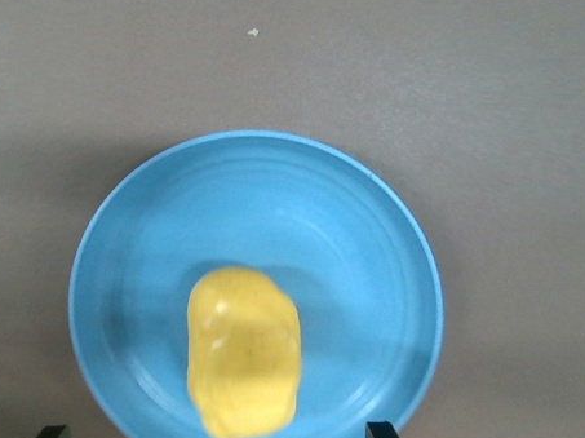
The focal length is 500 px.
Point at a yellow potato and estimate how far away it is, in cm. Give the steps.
Pixel: (244, 328)
Opposite edges: (189, 354), (300, 354)
Size in the image = 300 - 189 = 111 px
Actual size ≈ 5.6 cm
Depth = focal length × actual size / size in the image = 500 × 5.6 / 111 = 25.2 cm
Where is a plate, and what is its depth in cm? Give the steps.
Pixel: (279, 204)
Opposite edges: (118, 425), (392, 192)
Size in the image = √((392 - 118)² + (425 - 192)²) = 360 px
Actual size ≈ 20.0 cm
Depth = focal length × actual size / size in the image = 500 × 20.0 / 360 = 27.8 cm
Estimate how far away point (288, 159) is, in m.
0.259
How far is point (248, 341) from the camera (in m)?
0.245
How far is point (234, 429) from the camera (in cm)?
25.6
